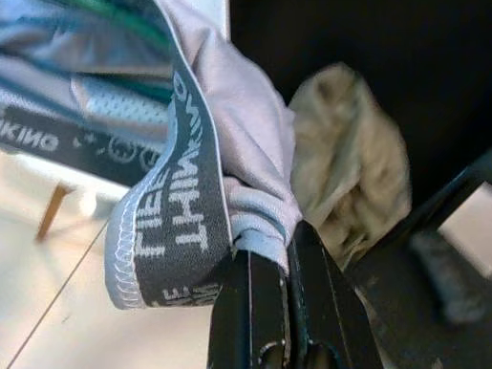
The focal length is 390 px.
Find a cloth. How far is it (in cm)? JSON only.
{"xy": [350, 175], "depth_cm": 83.1}
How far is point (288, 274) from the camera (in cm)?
7.9
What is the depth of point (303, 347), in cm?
6.7
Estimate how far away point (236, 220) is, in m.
0.092
